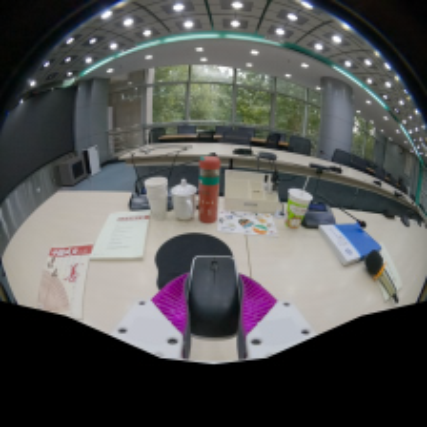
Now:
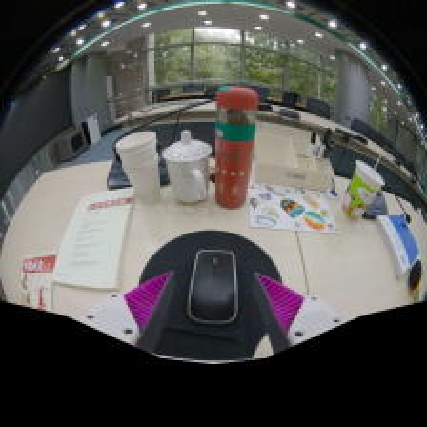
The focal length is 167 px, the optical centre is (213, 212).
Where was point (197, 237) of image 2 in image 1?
[188, 235]
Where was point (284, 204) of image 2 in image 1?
[241, 221]
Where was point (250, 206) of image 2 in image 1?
[219, 222]
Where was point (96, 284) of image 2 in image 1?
[128, 256]
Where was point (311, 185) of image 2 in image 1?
[262, 210]
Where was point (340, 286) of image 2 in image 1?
[274, 262]
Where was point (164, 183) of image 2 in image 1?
[169, 209]
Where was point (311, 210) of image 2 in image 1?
[259, 224]
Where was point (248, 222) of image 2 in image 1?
[216, 229]
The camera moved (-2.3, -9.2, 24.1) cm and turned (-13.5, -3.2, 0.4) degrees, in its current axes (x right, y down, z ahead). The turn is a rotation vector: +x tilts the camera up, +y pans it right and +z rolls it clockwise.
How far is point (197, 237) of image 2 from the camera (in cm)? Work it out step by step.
In image 1: (188, 235)
Lens distortion: small
With the camera's turn undone = (188, 235) rotated by (13.5, 3.2, -0.4) degrees = (198, 196)
Shift in y = 196 - 237 = -41 px
Pixels from centre = 196 - 212 = -16 px
Depth = (focal length · move down - pixels from centre · move ahead) / shift = (167 · (-9.2) - (-16) · 24.1) / (-41) = (-1536.4 - (-385.6)) / (-41) = -1150.8 / (-41) = 28.1 cm
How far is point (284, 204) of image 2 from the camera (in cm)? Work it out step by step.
In image 1: (241, 221)
Lens distortion: too large to triangulate
Depth ≈ 34.3 cm
